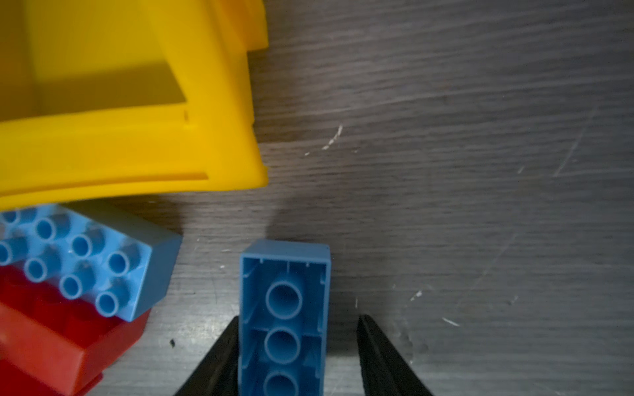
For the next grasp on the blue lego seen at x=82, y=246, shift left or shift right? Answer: left
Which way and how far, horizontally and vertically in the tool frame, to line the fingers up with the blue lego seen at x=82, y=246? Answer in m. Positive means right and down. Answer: [-0.09, -0.03]
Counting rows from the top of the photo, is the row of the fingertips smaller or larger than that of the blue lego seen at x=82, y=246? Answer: larger
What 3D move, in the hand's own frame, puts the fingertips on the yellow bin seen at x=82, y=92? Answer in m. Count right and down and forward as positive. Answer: [-0.10, -0.08, 0.05]
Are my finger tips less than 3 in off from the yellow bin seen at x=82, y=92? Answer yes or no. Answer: no
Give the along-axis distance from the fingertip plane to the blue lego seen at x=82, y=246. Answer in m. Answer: 0.01
